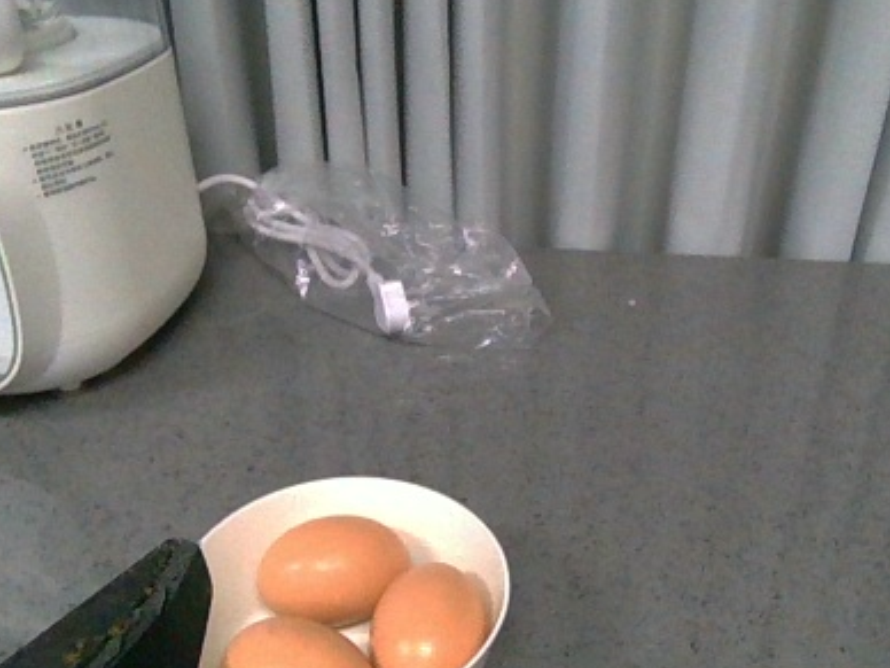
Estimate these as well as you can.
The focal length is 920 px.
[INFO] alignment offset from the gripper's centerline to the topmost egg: left by 68 mm, down by 168 mm
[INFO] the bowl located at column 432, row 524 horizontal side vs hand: left
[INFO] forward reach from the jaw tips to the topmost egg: 180 mm
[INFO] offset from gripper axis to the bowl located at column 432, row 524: left by 31 mm, down by 169 mm
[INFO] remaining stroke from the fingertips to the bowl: 209 mm
